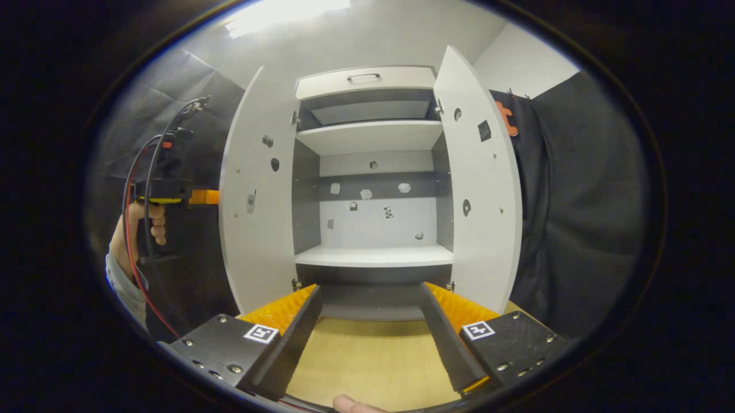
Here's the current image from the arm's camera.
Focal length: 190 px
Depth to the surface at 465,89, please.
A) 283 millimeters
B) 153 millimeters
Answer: A
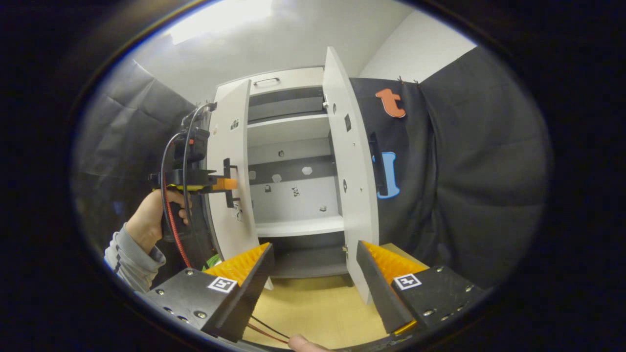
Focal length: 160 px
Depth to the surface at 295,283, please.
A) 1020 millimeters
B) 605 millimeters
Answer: B
